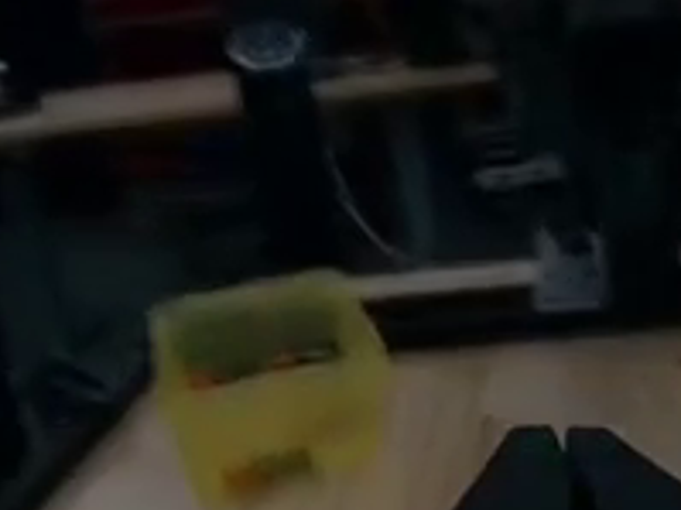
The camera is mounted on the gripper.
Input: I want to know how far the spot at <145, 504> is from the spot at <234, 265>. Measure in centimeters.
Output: 332.5cm.
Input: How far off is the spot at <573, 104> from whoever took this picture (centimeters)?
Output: 58.2cm.
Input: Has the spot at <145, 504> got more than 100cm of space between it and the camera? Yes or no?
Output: No.
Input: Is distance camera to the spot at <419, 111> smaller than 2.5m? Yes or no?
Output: No.
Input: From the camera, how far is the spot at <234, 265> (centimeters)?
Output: 394.9cm.
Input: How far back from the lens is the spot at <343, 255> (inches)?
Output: 77.2in.
